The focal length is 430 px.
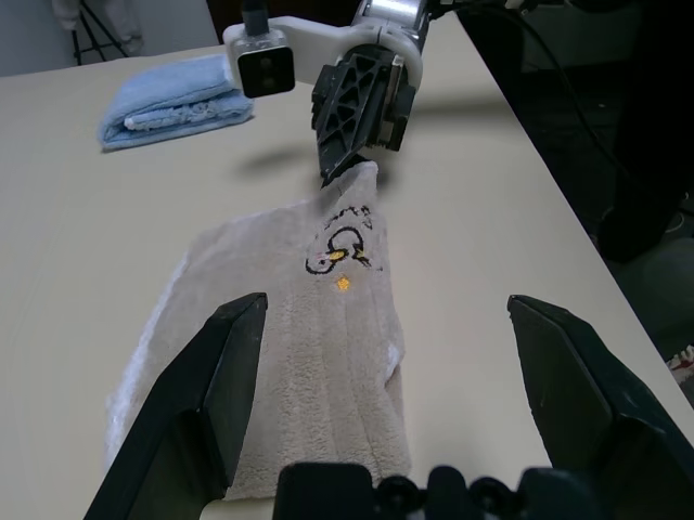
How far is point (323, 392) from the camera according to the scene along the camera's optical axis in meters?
0.204

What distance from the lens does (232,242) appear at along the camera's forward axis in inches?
12.19

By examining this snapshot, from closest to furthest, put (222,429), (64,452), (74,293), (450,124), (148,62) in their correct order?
(222,429), (64,452), (74,293), (450,124), (148,62)

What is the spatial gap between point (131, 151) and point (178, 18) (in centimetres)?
184.4

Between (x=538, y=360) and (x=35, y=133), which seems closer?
(x=538, y=360)

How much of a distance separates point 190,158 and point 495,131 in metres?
0.303

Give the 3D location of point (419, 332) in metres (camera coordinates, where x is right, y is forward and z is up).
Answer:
(0.042, 0.248, -0.039)

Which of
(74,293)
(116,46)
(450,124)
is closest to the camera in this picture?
(74,293)

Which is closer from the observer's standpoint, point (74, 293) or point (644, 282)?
point (74, 293)

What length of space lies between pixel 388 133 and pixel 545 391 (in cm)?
26.9

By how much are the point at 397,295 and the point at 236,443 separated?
0.625 ft

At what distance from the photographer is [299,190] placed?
365 mm

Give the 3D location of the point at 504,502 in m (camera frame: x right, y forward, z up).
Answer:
(0.023, 0.061, -0.034)

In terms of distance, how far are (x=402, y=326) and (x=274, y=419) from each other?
0.091 m

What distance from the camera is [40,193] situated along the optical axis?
417 millimetres

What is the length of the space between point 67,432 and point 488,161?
357 millimetres

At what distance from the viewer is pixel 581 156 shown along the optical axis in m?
1.541

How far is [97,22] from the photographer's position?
1.881 metres

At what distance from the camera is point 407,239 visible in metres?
0.308

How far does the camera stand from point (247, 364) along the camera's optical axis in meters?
0.101

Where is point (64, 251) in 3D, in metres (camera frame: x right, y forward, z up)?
(-0.225, 0.340, 0.010)

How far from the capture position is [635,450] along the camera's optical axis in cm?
7.3
